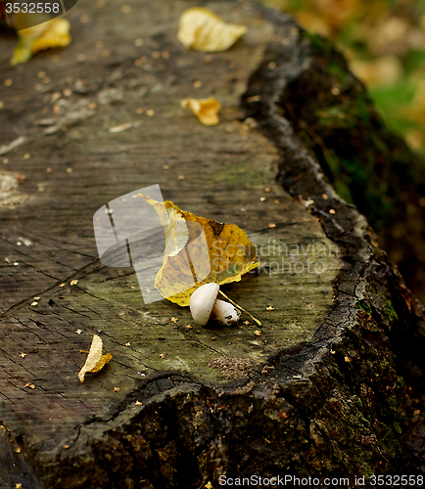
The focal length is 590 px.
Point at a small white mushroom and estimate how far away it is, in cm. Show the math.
Pixel: (212, 306)
Edge pixels: (191, 295), (237, 320)
Apparent size = √((237 − 191)² + (320 − 295)²) = 52 px
Real size ≈ 2.6 cm
Distance = focal length × real size / apparent size = 590 × 2.6 / 52 = 29.5 cm
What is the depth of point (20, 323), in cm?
30.7
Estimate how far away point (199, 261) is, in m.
0.32
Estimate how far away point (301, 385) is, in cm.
27.8
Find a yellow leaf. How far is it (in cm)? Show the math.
Pixel: (201, 253)
Edge pixels: (165, 252), (256, 256)
Apparent size = √((256 − 165)² + (256 − 252)²) = 91 px
Real size ≈ 5.0 cm
Distance = focal length × real size / apparent size = 590 × 5.0 / 91 = 32.4 cm
